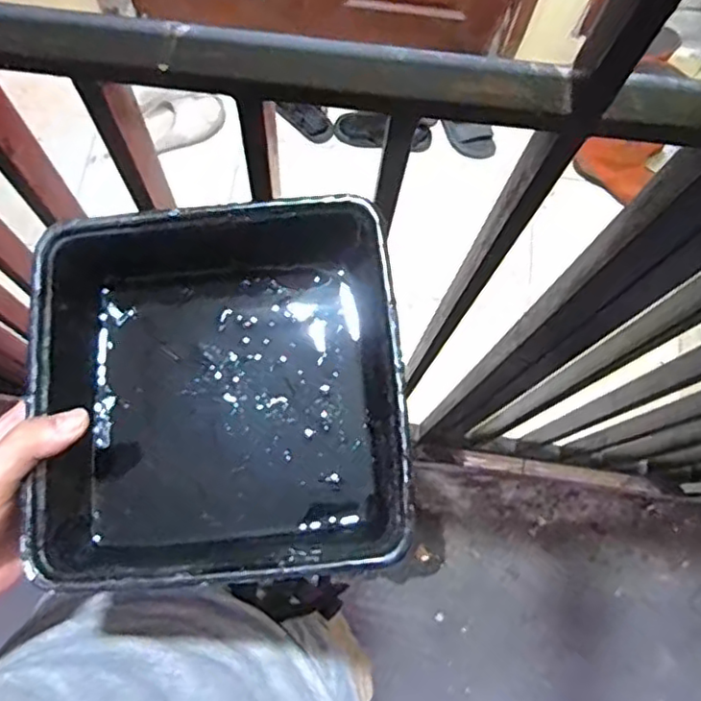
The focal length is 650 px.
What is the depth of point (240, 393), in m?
0.33
